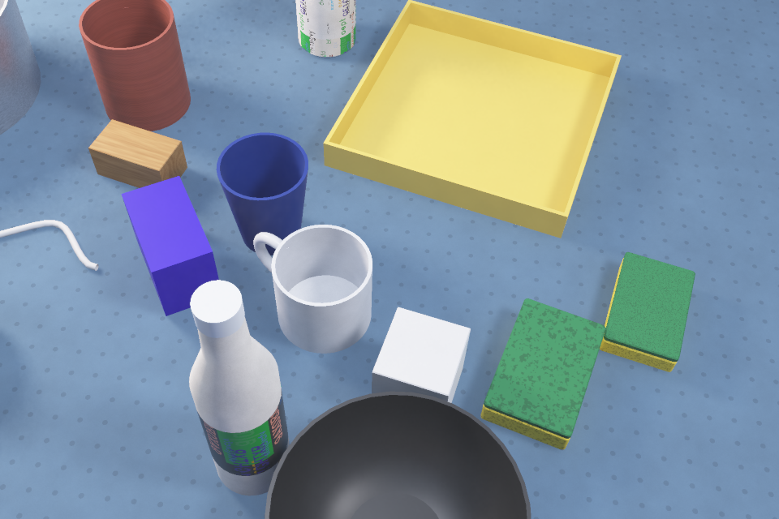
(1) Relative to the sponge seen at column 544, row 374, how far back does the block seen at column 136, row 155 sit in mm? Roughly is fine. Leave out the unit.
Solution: 116
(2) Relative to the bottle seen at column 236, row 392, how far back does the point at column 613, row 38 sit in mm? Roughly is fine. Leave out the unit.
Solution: 464
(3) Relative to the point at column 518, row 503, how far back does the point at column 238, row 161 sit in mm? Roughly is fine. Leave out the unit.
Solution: 165
